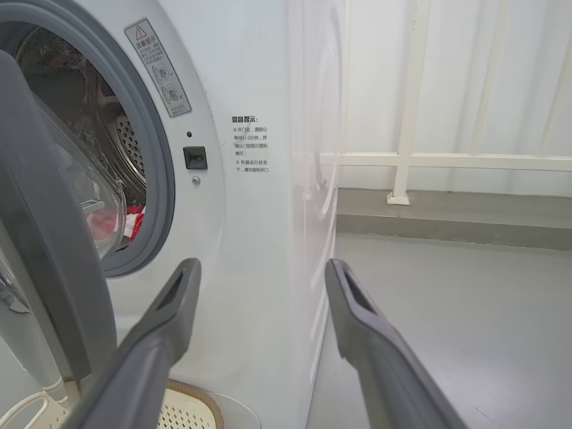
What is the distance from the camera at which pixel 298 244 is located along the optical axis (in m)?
0.307

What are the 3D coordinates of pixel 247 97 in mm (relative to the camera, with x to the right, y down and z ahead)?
(-30, -90, 241)

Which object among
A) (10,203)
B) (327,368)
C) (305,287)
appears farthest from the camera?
(327,368)

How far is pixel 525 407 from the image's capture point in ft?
1.753

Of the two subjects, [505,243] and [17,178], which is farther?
[505,243]

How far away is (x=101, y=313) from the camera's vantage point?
6.79 inches

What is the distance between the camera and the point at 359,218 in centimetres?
102.6

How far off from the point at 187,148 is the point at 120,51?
10.3 cm

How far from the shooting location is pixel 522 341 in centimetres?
65.9

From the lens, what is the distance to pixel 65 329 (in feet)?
0.502

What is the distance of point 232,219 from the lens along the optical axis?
11.48 inches

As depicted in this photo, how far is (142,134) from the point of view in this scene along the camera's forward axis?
11.29 inches

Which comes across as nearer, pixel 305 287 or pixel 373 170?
pixel 305 287

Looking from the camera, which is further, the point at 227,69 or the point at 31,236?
the point at 227,69

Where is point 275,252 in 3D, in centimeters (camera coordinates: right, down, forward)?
(-1.0, 3.6, 29.6)

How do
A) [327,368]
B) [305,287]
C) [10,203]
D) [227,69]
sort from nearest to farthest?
[10,203] < [227,69] < [305,287] < [327,368]

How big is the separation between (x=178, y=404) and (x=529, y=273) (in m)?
0.887

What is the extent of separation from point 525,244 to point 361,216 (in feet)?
1.503

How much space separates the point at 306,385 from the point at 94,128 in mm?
655

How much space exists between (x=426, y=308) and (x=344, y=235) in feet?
1.199

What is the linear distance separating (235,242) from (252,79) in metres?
0.147

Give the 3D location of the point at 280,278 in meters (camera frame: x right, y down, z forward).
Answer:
(-0.006, 0.063, 0.307)

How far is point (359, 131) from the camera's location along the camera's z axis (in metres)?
1.076
